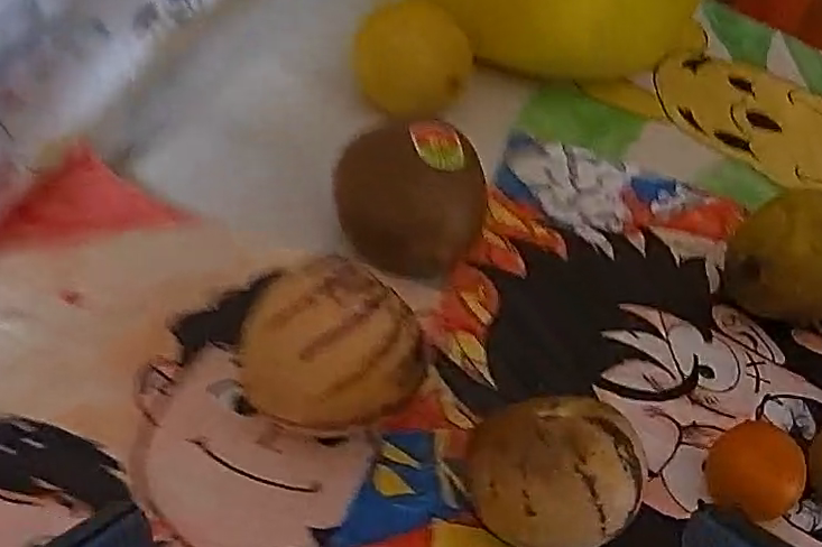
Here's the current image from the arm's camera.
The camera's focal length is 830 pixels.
A gripper closing on the lemon at column 413, row 55 needs an opening of about 5.6 centimeters.
The lemon at column 413, row 55 has a depth from the camera of 36.2 centimeters.
From where the picture was taken, the green-yellow fruit at column 793, row 267 is about 29.3 centimeters away.
